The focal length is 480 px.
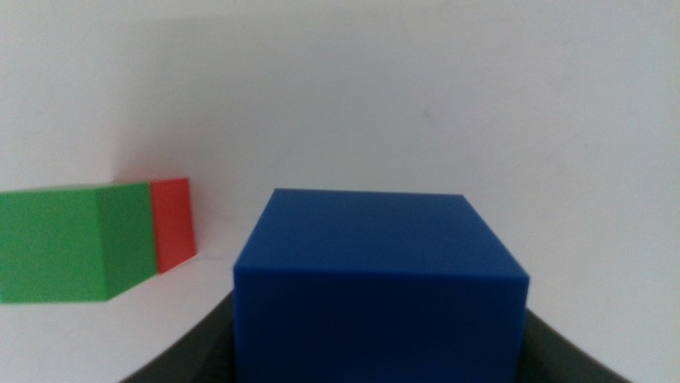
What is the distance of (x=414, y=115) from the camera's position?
283 mm

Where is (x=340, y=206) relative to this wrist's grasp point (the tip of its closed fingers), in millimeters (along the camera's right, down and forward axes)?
(-5, -29, 3)

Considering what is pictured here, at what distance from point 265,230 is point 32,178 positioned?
25.7 centimetres

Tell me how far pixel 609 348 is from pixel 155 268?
0.261 metres

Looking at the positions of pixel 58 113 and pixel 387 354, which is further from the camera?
pixel 58 113

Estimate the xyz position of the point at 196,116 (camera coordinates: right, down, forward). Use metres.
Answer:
(-0.083, -0.047, 0.291)

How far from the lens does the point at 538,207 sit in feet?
0.925

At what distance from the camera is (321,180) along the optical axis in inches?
11.35

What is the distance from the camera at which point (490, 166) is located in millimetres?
282

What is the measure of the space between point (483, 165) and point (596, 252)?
8.3 cm

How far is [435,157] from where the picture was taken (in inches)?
11.17

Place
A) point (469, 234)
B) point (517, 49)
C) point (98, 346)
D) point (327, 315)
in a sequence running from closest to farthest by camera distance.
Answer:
point (327, 315) → point (469, 234) → point (517, 49) → point (98, 346)

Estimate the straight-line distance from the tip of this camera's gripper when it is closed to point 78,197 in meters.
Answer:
0.131

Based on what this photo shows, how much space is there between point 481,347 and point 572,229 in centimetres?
22.4

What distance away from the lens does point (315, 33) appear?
285 millimetres

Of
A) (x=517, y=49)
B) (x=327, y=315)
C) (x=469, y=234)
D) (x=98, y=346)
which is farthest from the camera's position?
(x=98, y=346)

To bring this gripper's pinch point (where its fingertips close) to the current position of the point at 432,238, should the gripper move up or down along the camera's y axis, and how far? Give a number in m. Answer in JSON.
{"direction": "up", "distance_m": 0.023}

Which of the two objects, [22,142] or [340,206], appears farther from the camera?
[22,142]

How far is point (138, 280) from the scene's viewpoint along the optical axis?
0.223m

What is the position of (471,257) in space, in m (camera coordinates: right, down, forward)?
(0.027, 0.012, 0.093)

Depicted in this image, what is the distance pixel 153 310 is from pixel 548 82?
0.273 meters

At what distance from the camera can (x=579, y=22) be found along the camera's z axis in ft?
0.907

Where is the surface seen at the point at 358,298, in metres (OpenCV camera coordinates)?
(0.005, 0.018, 0.085)

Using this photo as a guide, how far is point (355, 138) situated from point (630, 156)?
159 millimetres

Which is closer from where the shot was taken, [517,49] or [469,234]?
[469,234]

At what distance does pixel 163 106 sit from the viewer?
29.2 cm

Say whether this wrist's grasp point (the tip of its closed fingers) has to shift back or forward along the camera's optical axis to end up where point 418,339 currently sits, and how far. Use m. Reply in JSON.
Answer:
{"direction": "back", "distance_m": 0.032}
